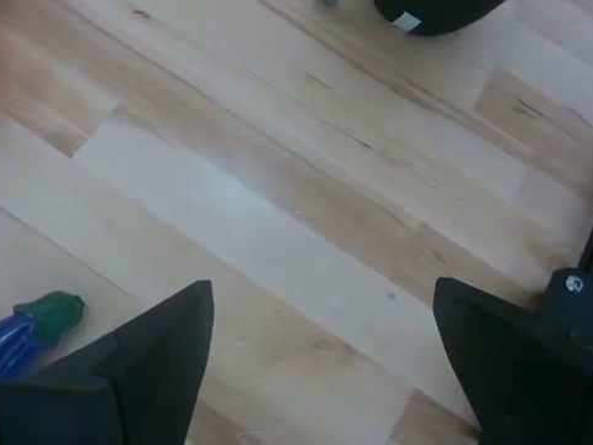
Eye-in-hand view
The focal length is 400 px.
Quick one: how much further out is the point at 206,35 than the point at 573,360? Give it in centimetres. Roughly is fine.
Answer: 20
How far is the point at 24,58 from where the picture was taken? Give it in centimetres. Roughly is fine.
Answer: 24
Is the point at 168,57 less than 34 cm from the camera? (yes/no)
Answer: yes
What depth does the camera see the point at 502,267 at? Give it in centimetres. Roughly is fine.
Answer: 25
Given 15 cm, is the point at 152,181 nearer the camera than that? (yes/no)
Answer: no
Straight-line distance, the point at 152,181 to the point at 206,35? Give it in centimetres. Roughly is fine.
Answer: 11
